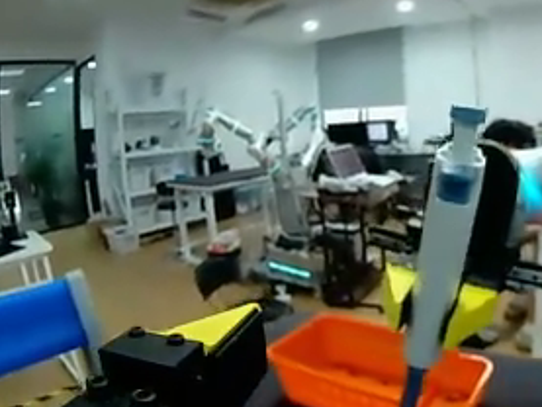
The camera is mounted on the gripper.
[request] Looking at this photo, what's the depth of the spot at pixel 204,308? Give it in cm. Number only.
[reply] 283
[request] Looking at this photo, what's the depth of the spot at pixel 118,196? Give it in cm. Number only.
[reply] 463
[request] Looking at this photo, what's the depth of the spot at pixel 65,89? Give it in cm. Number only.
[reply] 541
